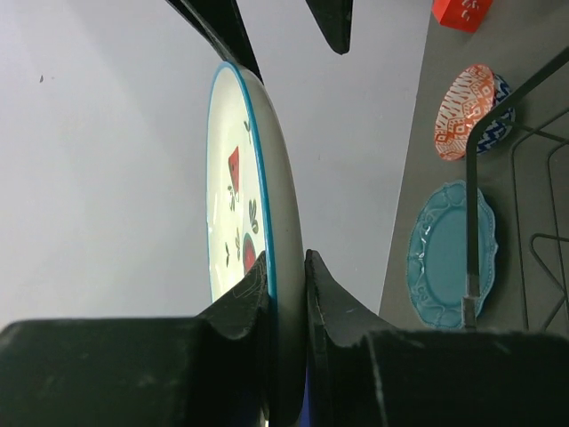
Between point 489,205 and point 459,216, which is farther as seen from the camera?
point 459,216

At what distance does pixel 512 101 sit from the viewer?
0.855 feet

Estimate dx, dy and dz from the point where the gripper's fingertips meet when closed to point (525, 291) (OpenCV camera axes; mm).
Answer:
(241, 60, 201)

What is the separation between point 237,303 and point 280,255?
0.059 feet

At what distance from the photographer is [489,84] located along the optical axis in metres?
0.429

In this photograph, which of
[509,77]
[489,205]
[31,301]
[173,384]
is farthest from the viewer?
[31,301]

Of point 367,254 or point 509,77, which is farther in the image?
point 367,254

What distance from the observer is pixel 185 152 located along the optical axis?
0.655 m

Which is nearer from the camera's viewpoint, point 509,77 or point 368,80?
point 509,77

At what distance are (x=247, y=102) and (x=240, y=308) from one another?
0.238 ft

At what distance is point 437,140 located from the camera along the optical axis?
1.565 ft

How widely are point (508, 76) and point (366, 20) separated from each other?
0.360 meters

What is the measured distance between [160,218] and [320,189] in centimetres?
31.1

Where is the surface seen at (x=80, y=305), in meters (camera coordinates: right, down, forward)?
(-0.385, 0.169, 0.635)

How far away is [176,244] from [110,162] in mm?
193

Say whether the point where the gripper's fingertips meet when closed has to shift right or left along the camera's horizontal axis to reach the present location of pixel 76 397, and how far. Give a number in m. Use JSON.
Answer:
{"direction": "left", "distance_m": 0.020}

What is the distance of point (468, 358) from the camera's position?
0.103 feet

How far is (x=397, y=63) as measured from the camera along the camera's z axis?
0.703 m

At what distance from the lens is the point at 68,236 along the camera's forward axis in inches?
24.84

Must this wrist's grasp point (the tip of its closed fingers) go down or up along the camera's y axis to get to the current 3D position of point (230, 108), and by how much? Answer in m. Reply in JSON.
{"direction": "up", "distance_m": 0.080}

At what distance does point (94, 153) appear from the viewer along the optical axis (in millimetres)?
635

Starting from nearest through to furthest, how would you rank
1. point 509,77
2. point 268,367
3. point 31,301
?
point 268,367, point 509,77, point 31,301

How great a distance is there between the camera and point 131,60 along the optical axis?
64.0 cm

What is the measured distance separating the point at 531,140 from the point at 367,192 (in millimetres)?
341

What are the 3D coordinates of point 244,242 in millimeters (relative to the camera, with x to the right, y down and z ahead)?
(-28, 18, 219)

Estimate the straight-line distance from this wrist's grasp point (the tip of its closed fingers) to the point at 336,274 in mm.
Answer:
563

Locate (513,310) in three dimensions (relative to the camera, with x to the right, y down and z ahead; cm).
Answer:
(23.6, 10.2, 36.1)
